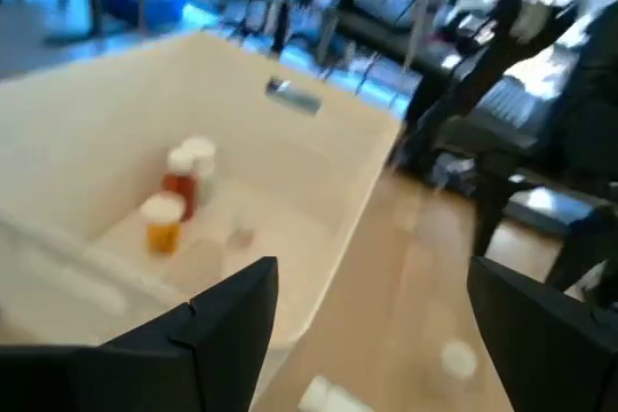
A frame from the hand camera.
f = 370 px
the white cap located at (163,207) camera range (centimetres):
45
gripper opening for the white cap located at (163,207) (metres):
0.05
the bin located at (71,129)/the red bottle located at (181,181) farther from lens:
red bottle
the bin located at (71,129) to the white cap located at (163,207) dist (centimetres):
13
